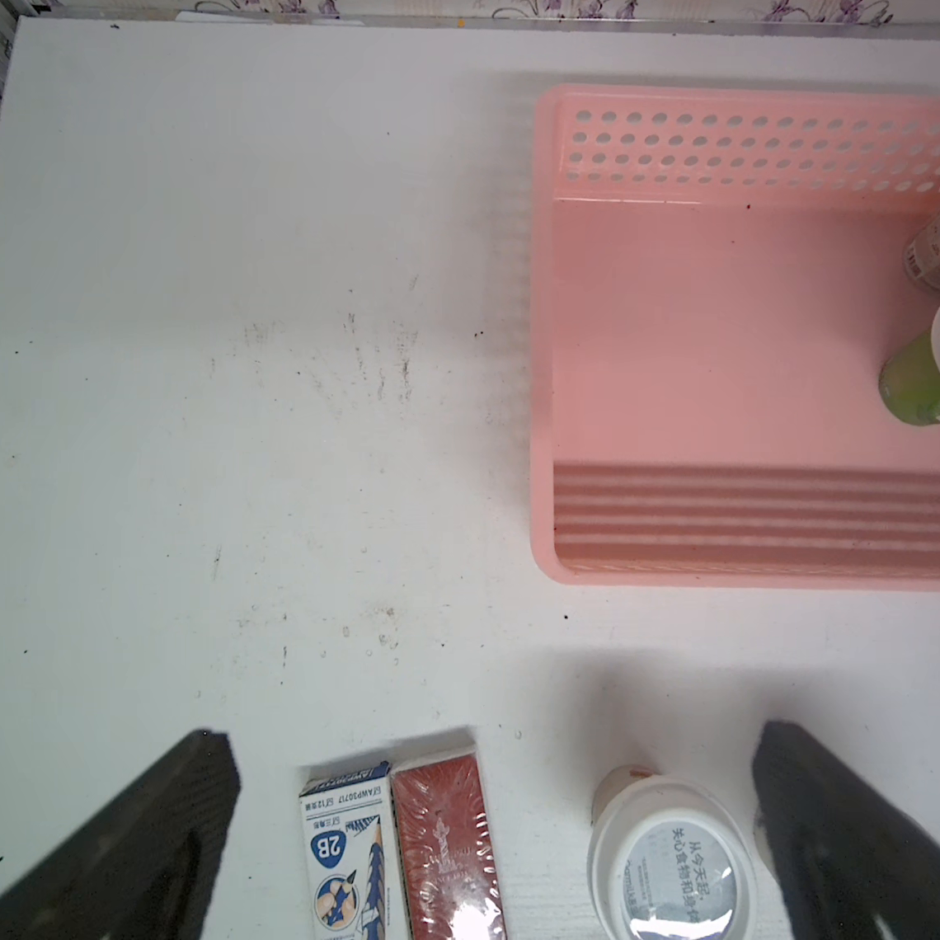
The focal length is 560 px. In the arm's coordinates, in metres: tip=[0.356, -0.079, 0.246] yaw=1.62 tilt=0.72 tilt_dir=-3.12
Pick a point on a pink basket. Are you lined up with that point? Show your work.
Pink basket: pixel (729, 213)
Where the gripper would land if lowered vertically: (490, 637)
Error right in the image ~ 0.166 m
Error up in the image ~ 0.260 m
Image right, in the arm's axes = (cos(yaw), sin(yaw)) = (cos(1.62), sin(1.62)) = (-0.049, 0.999)
Image up, in the arm's axes = (-sin(yaw), cos(yaw)) = (-0.999, -0.049)
Move = error right * image right + error up * image up = 0.166 * (-0.049, 0.999) + 0.260 * (-0.999, -0.049) = (-0.268, 0.153) m
Target = tip + move = (0.356, -0.079) + (-0.268, 0.153) = (0.088, 0.074) m
Length of the move = sqrt((-0.268)**2 + 0.153**2) = 0.309 m
Lined up (within 0.02 m)? 0.309 >= 0.02, so no
